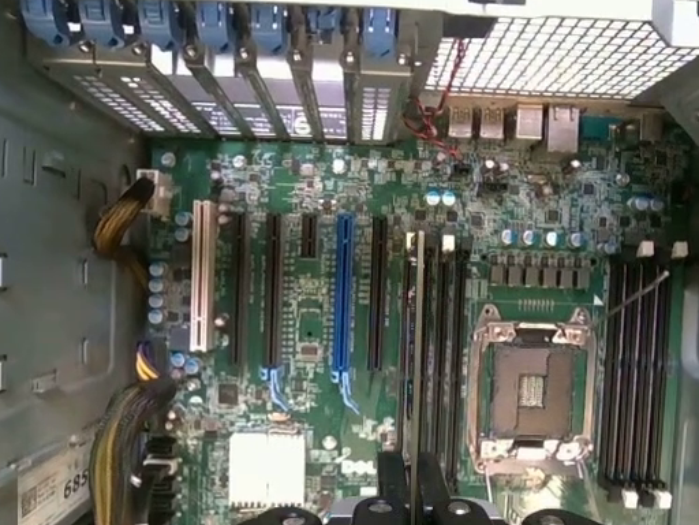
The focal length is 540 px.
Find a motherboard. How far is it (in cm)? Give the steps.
Pixel: (357, 302)
Endpoints: (148, 330), (679, 330)
Size in the image = 679 - 148 = 531 px
Real size ≈ 32.2 cm
Depth = focal length × real size / size in the image = 540 × 32.2 / 531 = 32.7 cm
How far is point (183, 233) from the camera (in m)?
0.310
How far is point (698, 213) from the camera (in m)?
0.312
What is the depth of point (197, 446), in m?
0.324
